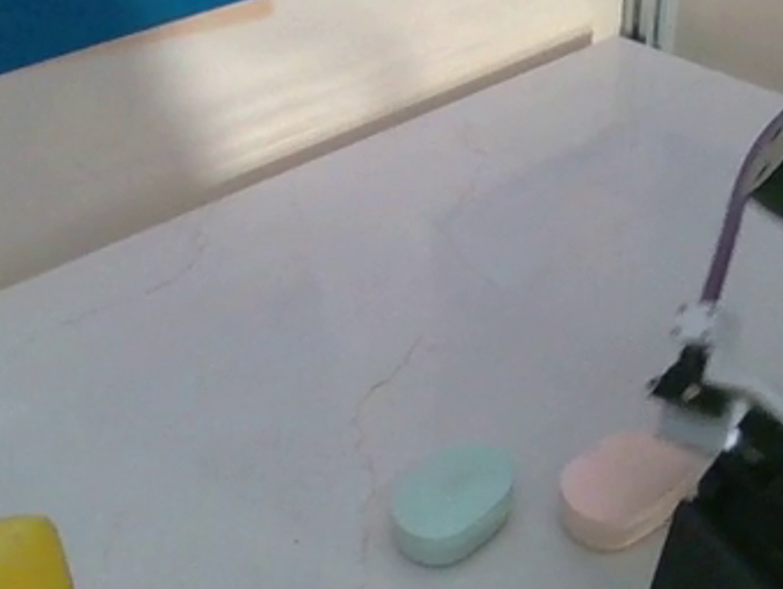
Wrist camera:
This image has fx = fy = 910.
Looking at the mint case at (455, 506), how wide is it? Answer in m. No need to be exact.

0.05 m

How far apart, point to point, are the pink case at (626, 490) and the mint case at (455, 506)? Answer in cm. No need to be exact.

7 cm

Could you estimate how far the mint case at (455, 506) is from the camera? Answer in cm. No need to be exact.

39 cm

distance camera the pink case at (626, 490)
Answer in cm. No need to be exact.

39 cm

